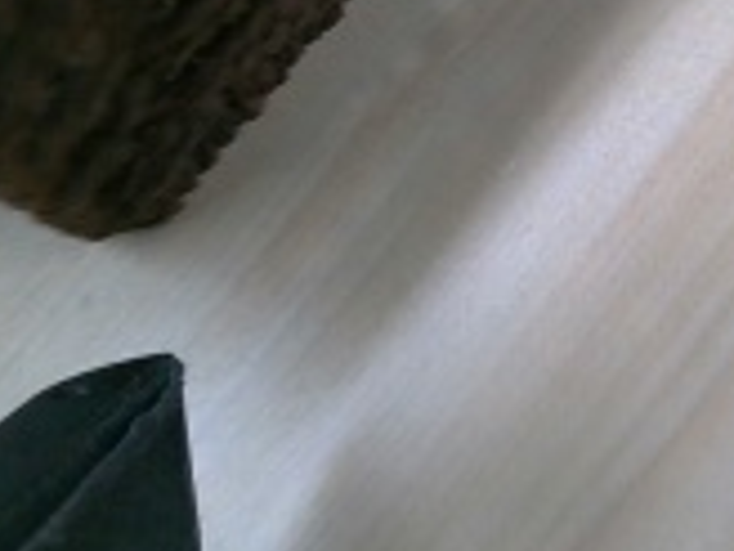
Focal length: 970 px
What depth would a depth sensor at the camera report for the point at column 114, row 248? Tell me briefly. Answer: Somewhere near 15.1 cm.
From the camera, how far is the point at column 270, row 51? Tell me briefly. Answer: Roughly 14.2 cm.
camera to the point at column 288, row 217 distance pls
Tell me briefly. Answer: I'd say 15.1 cm.
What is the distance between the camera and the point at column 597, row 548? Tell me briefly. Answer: Somewhere near 13.9 cm.
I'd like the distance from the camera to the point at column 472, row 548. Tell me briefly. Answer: Roughly 14.0 cm.
